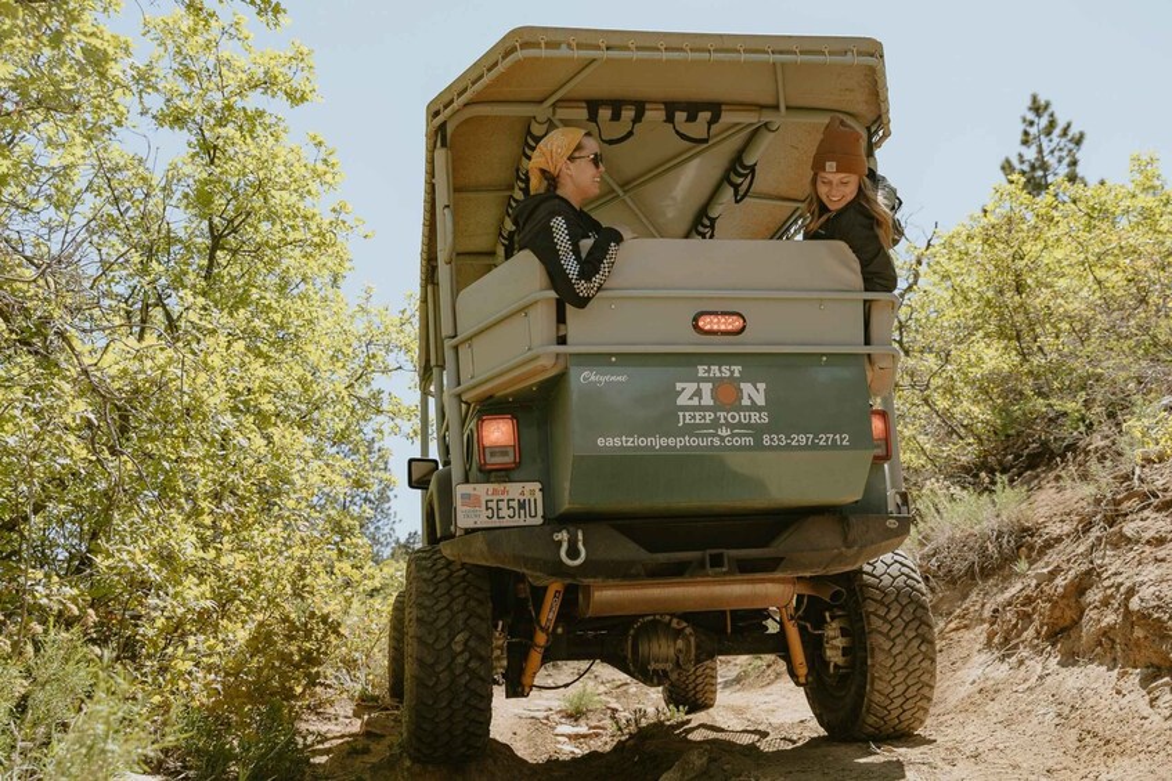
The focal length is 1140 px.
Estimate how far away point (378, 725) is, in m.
7.766
